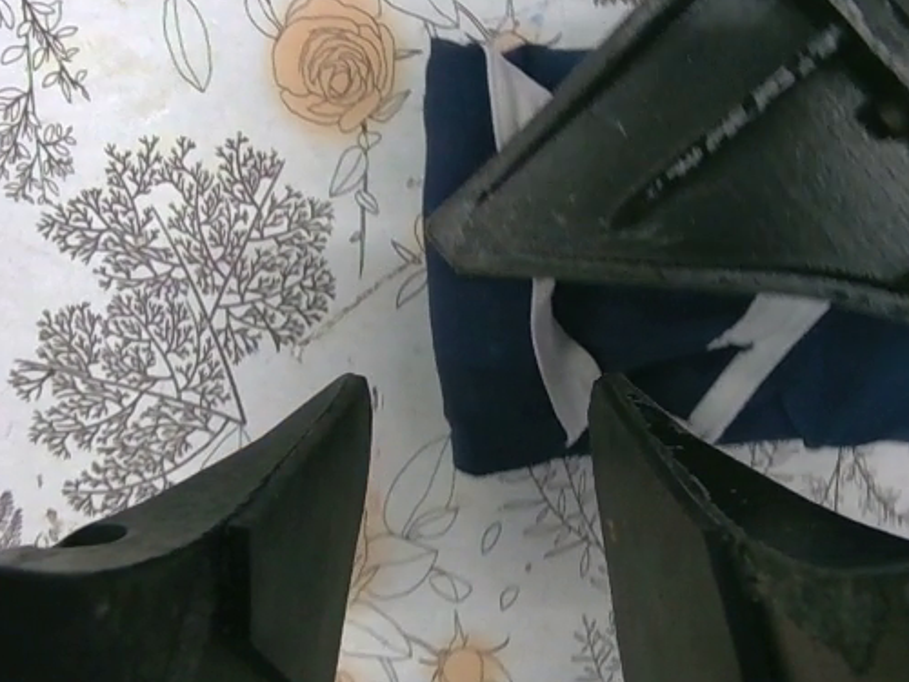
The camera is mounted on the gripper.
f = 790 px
Prompt: Suppose you drive the end effector forward by 0.8cm. Would you still come up short of the navy cloth seen at column 873, row 381?
1) Yes
2) No
Response: 1

Prompt: Need the left-right offset of the navy cloth seen at column 873, row 381 wrt the fingertips.
1) left 9.1cm
2) right 9.1cm
Response: 2

